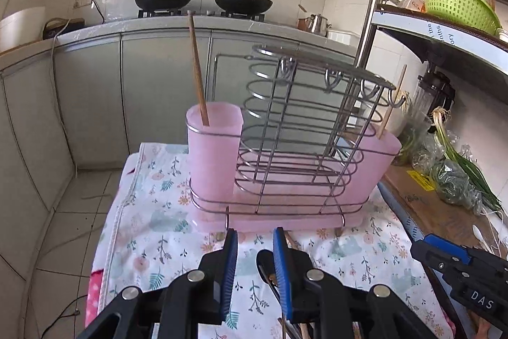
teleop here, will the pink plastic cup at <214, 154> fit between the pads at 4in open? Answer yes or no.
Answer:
Yes.
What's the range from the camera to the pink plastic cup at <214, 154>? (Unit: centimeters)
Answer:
20.9cm.
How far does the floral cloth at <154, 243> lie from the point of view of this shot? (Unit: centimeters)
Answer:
26.5cm.
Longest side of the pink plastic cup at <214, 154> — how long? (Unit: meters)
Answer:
0.131m.
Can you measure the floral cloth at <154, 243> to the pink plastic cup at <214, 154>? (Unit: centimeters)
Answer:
15.8cm.
